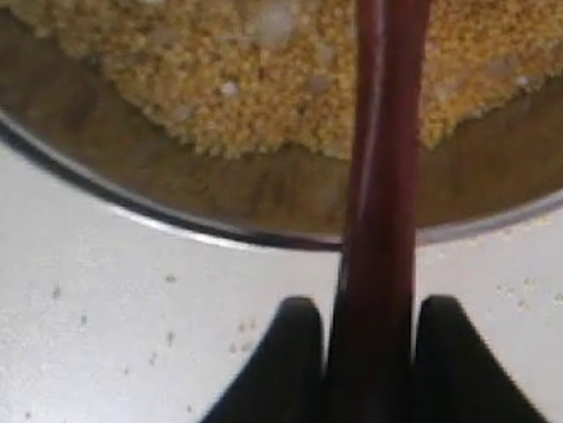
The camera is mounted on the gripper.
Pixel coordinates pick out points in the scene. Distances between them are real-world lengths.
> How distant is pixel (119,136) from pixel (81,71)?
0.010 m.
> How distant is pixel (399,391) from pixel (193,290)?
0.129 m.
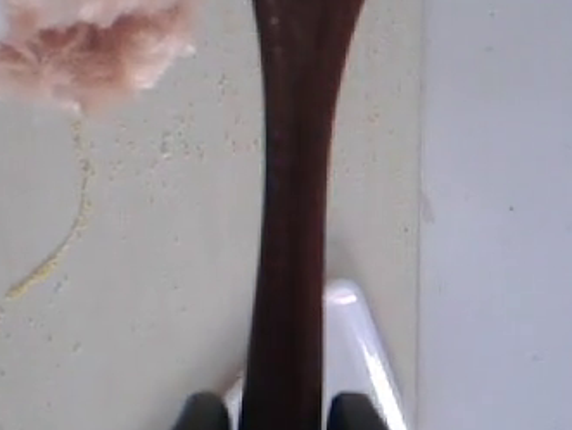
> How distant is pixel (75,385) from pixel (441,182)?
0.281 m.
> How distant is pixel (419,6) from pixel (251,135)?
0.158 m.
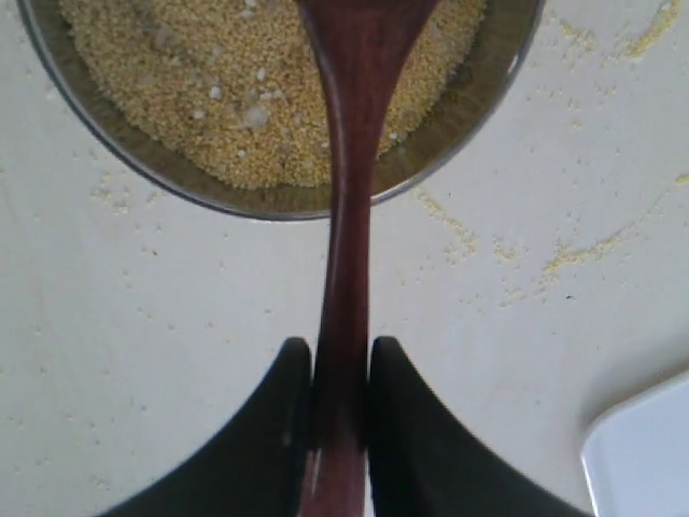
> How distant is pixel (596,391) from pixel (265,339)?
0.217 m.
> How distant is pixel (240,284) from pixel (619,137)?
0.195 m.
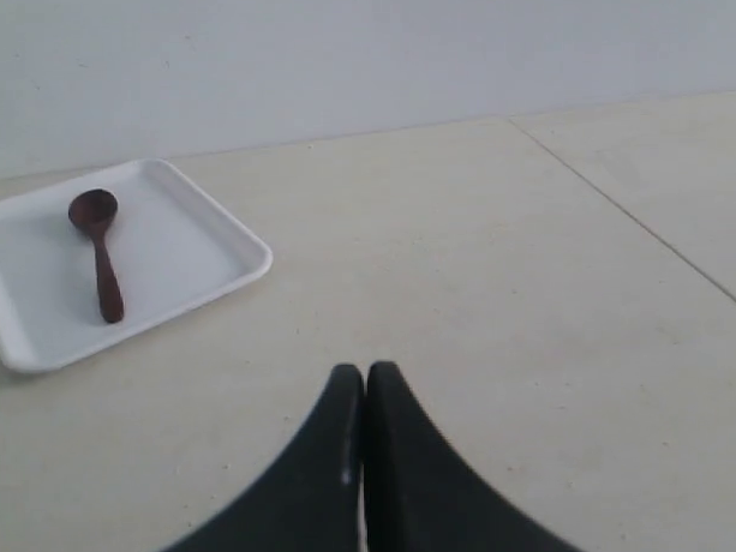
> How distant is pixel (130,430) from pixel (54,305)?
0.149 m.
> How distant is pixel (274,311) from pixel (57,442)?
0.157 m.
